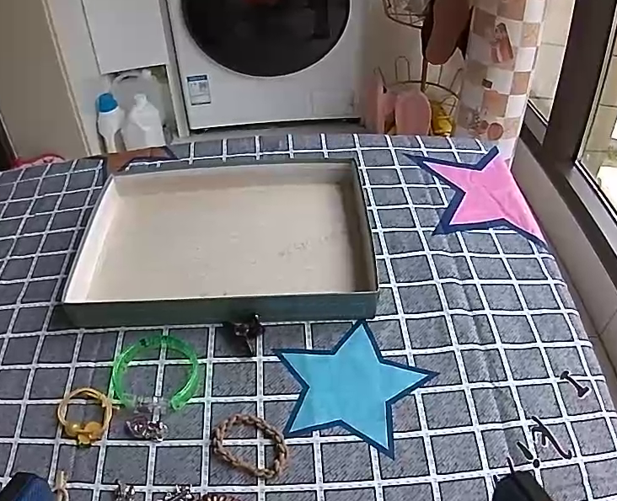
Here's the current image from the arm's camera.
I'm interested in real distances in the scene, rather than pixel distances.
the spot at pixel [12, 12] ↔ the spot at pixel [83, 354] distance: 1078 mm
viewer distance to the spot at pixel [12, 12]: 1050 mm
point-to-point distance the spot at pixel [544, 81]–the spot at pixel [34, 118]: 1407 mm
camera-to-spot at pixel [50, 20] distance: 1112 mm
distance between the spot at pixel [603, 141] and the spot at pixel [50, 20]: 1474 mm
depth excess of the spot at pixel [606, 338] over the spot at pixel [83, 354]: 674 mm
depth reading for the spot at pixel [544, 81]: 1309 mm
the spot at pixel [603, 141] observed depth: 1248 mm
